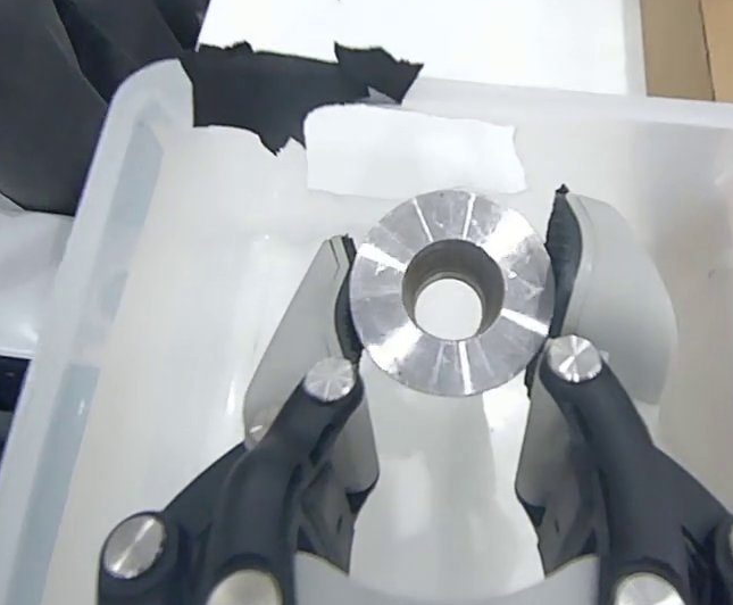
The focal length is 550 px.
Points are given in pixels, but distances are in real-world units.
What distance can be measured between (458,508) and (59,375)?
0.462ft

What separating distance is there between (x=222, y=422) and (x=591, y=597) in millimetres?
189

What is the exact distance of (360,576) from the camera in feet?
0.692

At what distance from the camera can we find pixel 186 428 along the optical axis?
0.232 meters

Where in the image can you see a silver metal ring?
[397,345]

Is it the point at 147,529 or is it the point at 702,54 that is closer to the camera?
the point at 147,529

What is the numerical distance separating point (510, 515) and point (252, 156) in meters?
0.162

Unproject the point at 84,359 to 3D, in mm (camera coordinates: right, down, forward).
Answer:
(-68, 13, 147)

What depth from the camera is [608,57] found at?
10.24 inches

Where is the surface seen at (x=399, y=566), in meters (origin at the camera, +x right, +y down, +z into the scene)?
(0.012, 0.096, 0.210)

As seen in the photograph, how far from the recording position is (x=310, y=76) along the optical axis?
6.01 inches

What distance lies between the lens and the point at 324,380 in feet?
0.303

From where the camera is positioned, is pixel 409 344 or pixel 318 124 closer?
pixel 409 344

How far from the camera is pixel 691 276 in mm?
181

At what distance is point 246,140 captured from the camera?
184 mm

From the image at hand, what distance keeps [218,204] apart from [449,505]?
15.4 cm

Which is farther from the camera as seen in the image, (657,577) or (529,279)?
(529,279)

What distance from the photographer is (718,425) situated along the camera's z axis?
6.31 inches
